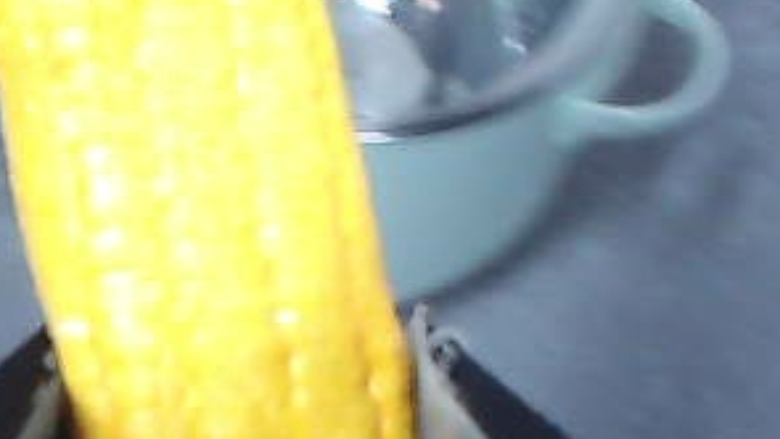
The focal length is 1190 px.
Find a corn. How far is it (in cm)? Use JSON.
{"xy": [194, 210], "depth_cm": 11.1}
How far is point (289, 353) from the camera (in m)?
0.110
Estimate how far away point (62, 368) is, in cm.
11.5
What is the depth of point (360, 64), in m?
0.527
